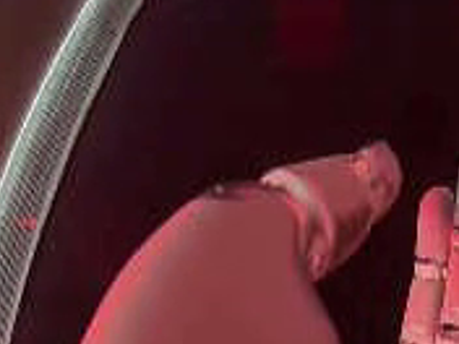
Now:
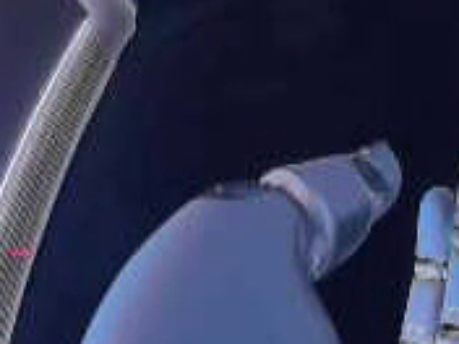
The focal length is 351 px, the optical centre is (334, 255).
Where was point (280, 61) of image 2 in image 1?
[288, 36]
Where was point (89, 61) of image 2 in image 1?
[96, 32]
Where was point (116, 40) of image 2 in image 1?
[122, 12]
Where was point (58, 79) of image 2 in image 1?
[65, 52]
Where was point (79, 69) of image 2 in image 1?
[86, 42]
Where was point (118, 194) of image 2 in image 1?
[125, 166]
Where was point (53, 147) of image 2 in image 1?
[60, 119]
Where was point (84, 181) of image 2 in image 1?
[91, 153]
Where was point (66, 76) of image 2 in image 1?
[73, 49]
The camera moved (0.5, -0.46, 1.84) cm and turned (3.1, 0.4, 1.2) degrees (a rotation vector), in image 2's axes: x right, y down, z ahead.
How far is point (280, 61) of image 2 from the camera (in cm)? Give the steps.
In image 1: (288, 36)
Lens distortion: too large to triangulate
Depth by eye: about 90.4 cm
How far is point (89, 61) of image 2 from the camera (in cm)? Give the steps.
In image 1: (96, 32)
Lens distortion: too large to triangulate
Depth by eye: about 118.3 cm
